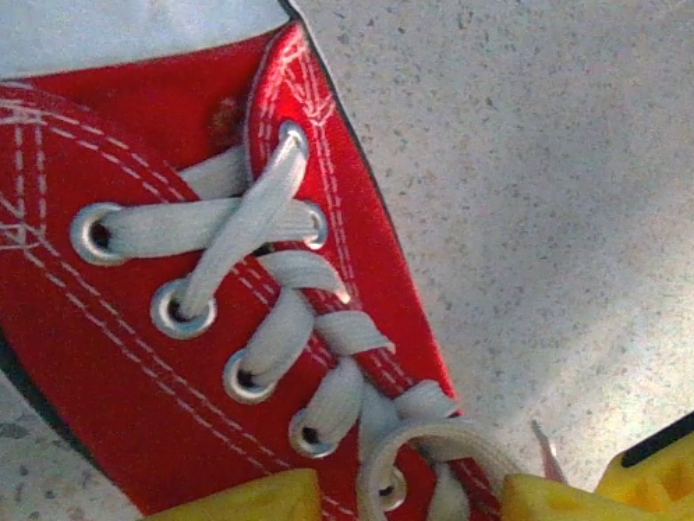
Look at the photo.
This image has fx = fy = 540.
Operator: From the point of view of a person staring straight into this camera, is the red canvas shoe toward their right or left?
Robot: right
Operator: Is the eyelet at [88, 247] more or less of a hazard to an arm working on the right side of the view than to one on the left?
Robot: less
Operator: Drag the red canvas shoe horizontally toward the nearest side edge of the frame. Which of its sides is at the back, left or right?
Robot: right
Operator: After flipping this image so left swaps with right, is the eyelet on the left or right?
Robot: right
